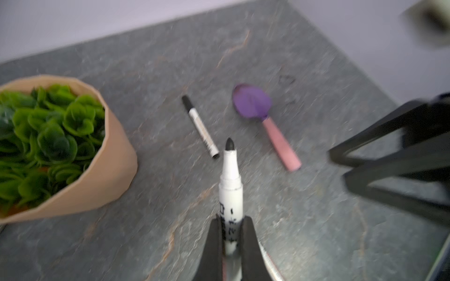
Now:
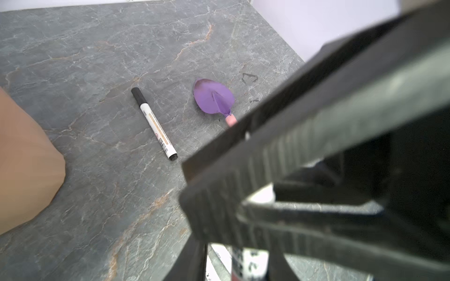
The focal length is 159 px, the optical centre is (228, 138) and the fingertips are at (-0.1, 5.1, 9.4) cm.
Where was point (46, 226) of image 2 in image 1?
[126, 204]
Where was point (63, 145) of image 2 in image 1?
[135, 143]
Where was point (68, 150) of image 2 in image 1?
[138, 147]
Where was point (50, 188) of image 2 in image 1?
[129, 176]
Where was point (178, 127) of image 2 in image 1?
[219, 129]
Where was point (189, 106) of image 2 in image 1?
[229, 110]
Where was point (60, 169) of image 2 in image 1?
[134, 162]
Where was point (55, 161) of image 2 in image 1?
[131, 156]
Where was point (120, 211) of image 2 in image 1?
[175, 198]
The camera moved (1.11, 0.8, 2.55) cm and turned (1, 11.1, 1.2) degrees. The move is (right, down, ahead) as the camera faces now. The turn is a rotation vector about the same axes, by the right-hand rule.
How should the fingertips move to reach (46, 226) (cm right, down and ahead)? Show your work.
In image 1: (126, 204)
Lens distortion: small
With the camera's turn undone = (126, 204) rotated by (-1, -11.1, -1.2) degrees = (76, 221)
Parallax in x = 76 - 46 = 30 px
Pixels from centre = 76 - 228 = -152 px
Depth = (focal length * move right - pixels from centre * move ahead) / parallax = (159 * 1.11 - (-152) * 2.55) / 30 = (176.49 - (-387.6)) / 30 = 564.09 / 30 = 18.8 cm
Right of the camera ~ -21.6 cm
Down from the camera ~ 9.8 cm
Offset = (right, down, depth) - fingertips = (-21.6, 9.8, 18.8) - (-0.1, 5.1, 9.4) = (-21.5, 4.7, 9.4) cm
Would closing now pinch that exact spot? no
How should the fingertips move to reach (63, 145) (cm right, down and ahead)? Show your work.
In image 1: (135, 143)
Lens distortion: small
With the camera's turn undone = (135, 143) rotated by (-1, -11.1, -1.2) degrees = (88, 149)
Parallax in x = 88 - 63 = 25 px
Pixels from centre = 88 - 228 = -140 px
Depth = (focal length * move right - pixels from centre * move ahead) / parallax = (159 * 1.11 - (-140) * 2.55) / 25 = (176.49 - (-357)) / 25 = 533.49 / 25 = 21.3 cm
Right of the camera = (x - centre x) * depth / focal length = (63 - 228) * 21.3 / 159 = -22.1 cm
Down from the camera = (y - centre y) * depth / focal length = (145 - 138) * 21.3 / 159 = 0.9 cm
Offset = (right, down, depth) - fingertips = (-22.1, 0.9, 21.3) - (-0.1, 5.1, 9.4) = (-22.0, -4.2, 11.9) cm
Would closing now pinch that exact spot? no
